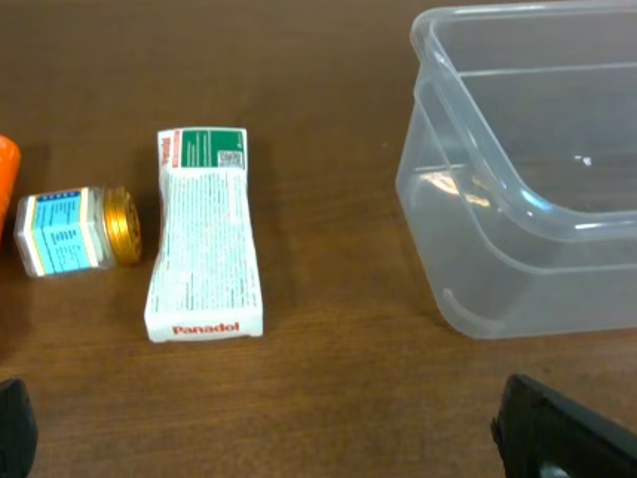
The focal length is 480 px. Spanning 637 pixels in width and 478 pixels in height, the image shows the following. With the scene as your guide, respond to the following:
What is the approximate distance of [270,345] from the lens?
0.226 m

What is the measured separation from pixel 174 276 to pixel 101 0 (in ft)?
1.075

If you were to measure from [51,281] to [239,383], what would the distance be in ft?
0.367

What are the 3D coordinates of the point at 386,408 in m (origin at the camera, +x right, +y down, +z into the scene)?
(0.029, 0.074, 0.214)

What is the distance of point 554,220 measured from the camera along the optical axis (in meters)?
0.157

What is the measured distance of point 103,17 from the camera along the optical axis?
39.2 centimetres

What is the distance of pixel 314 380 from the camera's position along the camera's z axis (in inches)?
8.59

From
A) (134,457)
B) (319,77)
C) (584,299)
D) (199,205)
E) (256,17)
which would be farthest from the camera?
(256,17)

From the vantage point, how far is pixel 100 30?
37.9cm

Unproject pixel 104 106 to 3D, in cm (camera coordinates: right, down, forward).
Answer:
(-14.9, -9.2, 32.0)

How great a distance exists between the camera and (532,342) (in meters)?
0.242

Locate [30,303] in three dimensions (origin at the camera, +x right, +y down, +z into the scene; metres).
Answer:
(-0.143, 0.032, 0.225)

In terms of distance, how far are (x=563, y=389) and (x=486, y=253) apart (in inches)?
3.29

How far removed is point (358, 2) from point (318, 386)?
1.167 ft

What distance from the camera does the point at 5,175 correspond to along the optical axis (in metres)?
0.247

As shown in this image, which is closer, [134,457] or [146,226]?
[134,457]

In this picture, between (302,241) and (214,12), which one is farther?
(214,12)

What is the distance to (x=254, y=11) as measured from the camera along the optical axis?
0.414 meters

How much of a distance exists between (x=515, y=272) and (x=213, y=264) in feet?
0.409

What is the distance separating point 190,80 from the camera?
0.346 m

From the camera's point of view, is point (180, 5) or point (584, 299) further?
point (180, 5)

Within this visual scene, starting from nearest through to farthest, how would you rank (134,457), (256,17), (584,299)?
(134,457), (584,299), (256,17)

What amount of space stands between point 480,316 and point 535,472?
146 millimetres
